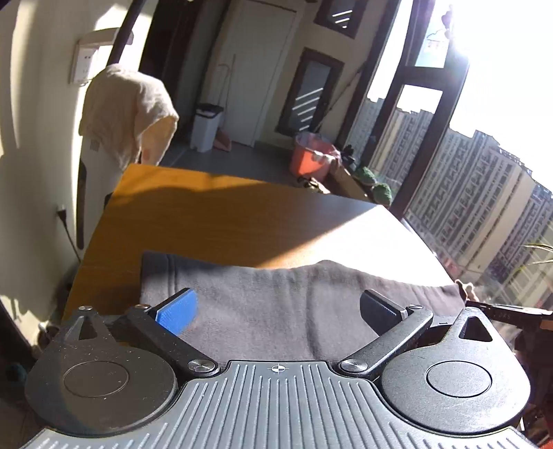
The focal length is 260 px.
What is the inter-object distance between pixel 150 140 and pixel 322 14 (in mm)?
2532

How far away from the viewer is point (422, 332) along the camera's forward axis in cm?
8.1

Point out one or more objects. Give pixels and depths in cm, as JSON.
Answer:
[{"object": "long narrow garment", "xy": [263, 304], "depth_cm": 25.0}]

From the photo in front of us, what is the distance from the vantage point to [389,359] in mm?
67

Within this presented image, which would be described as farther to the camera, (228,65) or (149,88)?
(228,65)

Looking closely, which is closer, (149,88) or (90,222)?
(149,88)

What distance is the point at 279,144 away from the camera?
2.662m

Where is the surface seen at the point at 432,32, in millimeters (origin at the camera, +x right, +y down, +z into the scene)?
(1097, -1384, 1164)

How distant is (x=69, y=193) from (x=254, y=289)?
0.656m

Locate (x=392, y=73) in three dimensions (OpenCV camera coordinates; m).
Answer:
(1.094, -1.475, 1.963)

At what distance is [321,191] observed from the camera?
1.977 meters

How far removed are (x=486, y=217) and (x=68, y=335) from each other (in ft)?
4.705

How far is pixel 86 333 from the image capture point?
71 mm

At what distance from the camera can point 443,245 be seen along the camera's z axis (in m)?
1.212

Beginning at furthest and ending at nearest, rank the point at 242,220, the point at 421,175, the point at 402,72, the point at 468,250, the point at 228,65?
1. the point at 228,65
2. the point at 402,72
3. the point at 421,175
4. the point at 468,250
5. the point at 242,220

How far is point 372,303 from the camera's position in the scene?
123 millimetres

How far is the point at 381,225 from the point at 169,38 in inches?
66.13

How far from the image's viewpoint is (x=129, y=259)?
0.245 meters
